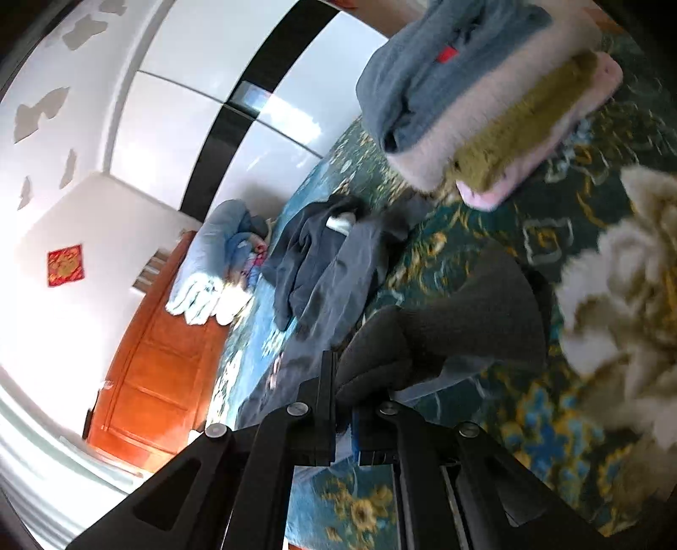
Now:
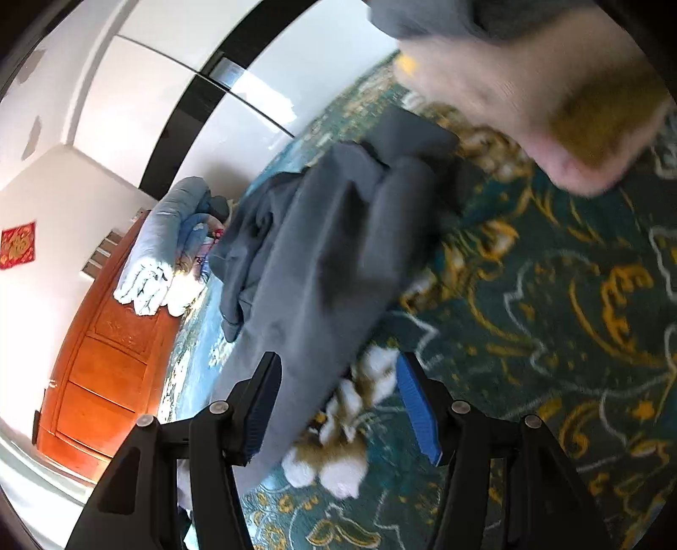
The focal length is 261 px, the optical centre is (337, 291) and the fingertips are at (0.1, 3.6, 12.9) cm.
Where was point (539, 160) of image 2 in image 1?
[461, 192]
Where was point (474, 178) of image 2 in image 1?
[426, 210]
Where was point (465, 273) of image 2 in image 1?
[419, 265]
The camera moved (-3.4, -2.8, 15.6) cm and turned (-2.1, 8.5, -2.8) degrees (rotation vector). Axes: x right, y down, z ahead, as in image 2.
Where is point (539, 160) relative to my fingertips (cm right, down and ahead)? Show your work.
Same point in image 1: (461, 192)
Lens distortion: too large to triangulate
Depth by eye ~ 13.0 cm
Right of the camera ~ 14.8 cm
Down from the camera ~ -9.6 cm
From the fingertips = (right, down, depth) - fingertips = (14.8, -9.6, 13.0) - (0.1, 3.6, 12.9) = (14.7, -13.2, 0.1) cm
Between the fingers? no
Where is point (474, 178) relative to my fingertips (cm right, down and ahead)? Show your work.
Same point in image 1: (426, 210)
Lens distortion: too large to triangulate
Depth by eye ~ 19.5 cm
Right of the camera ~ 12.3 cm
Down from the camera ~ -10.1 cm
From the fingertips = (right, down, depth) - fingertips = (12.3, -10.1, 19.5) - (0.1, 3.6, 12.9) = (12.2, -13.7, 6.6) cm
Between the fingers? no
